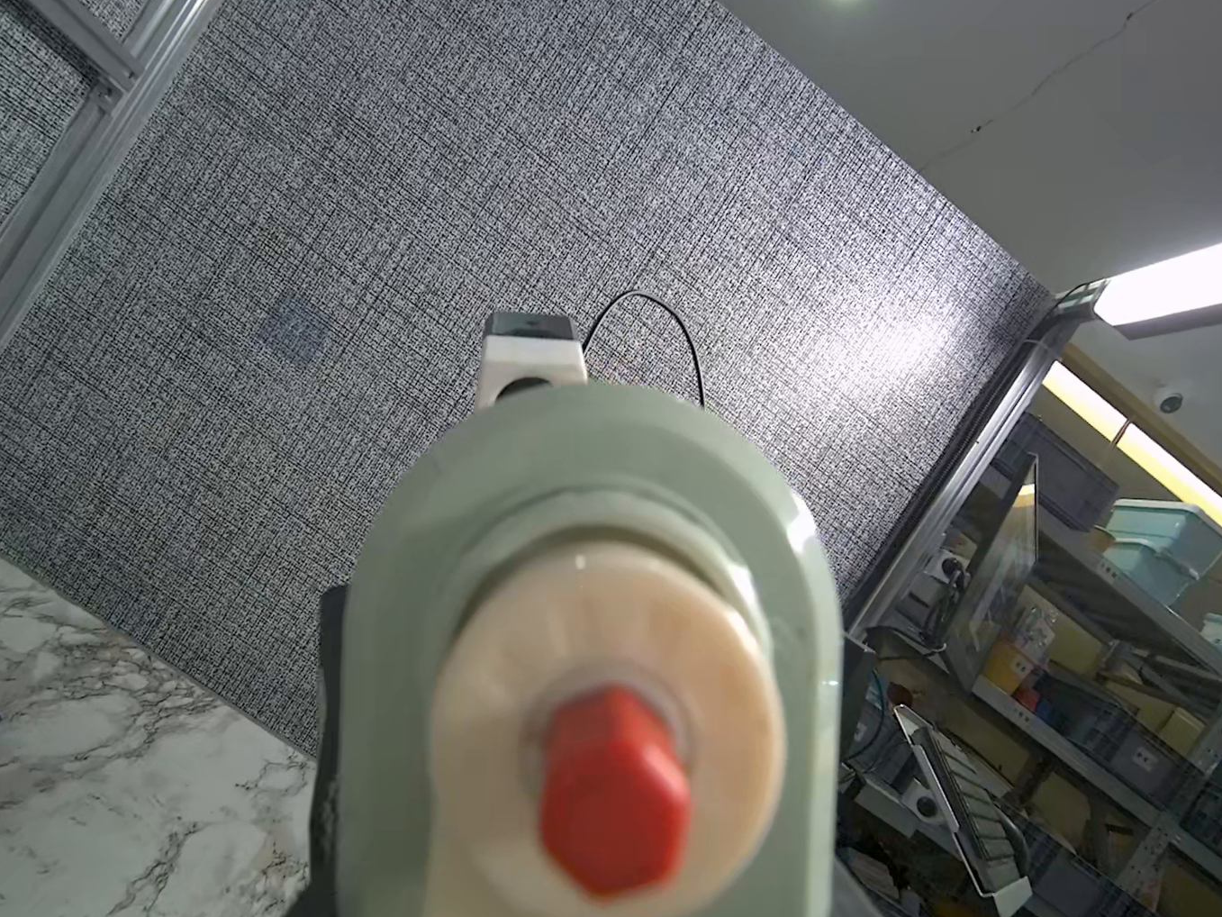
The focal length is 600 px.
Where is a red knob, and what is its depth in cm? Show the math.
Position in the image: (610, 792)
Edge pixels: (543, 786), (691, 799)
Apparent size = sqrt((691 - 543)**2 + (799 - 786)**2) = 149 px
Physical size ~ 1.3 cm
Depth = focal length * physical size / apparent size = 600 * 1.3 / 149 = 5.2 cm
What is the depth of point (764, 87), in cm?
69.1
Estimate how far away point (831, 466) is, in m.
0.728
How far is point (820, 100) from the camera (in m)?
0.694
